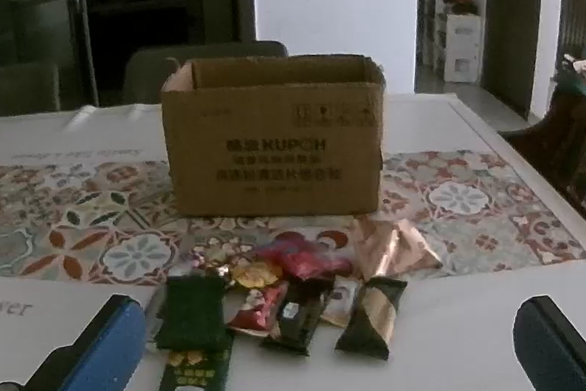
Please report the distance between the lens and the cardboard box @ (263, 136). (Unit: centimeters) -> 46.0 centimeters
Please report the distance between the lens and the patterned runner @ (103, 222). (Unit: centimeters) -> 49.1 centimeters
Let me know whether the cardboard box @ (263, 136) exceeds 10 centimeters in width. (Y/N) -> Y
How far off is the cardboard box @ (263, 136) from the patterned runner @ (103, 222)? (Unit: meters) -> 0.227 meters
